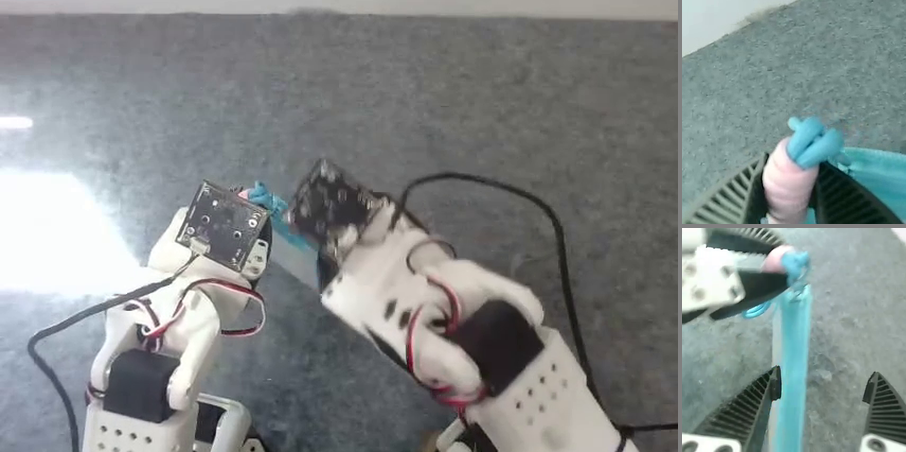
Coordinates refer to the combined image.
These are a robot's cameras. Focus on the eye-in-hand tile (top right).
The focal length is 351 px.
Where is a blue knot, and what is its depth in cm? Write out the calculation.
Pixel: (811, 141)
Endpoints: (789, 142), (843, 142)
Apparent size = 843 − 789 = 54 px
Actual size ≈ 1.4 cm
Depth = focal length × actual size / apparent size = 351 × 1.4 / 54 = 9.1 cm
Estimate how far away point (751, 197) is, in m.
0.10
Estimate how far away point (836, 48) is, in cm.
39.8
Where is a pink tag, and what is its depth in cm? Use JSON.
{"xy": [789, 192], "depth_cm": 9.7}
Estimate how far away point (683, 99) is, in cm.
41.5
